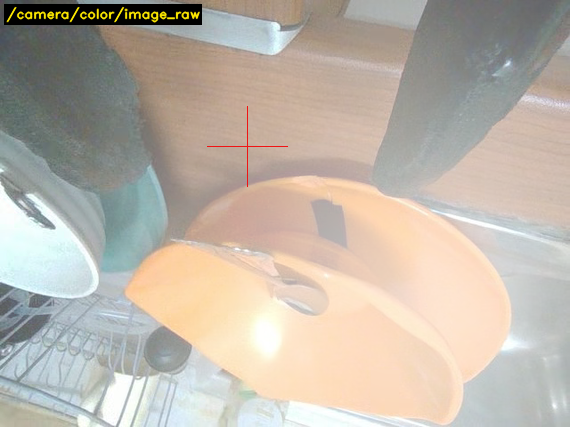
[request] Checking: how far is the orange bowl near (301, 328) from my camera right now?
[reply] Approximately 10.8 in
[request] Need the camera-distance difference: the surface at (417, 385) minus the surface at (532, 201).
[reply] Approximately 1.9 in
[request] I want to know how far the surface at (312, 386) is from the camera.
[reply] Approximately 10.6 in
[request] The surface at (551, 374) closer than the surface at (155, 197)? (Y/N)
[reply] N
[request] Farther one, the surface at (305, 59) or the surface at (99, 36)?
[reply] The surface at (305, 59)
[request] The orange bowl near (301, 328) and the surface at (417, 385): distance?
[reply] Approximately 3.6 in
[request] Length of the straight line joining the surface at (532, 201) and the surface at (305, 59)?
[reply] Approximately 4.8 in
